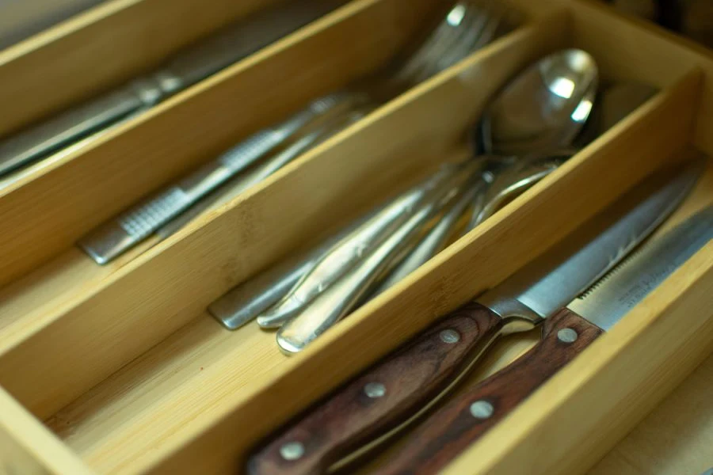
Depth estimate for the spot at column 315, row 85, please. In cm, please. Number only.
57.8
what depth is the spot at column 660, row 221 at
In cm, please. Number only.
52.3
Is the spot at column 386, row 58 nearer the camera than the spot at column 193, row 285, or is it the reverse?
spot at column 193, row 285
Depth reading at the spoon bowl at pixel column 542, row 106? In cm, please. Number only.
56.9
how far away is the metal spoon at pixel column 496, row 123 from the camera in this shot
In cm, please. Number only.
56.8
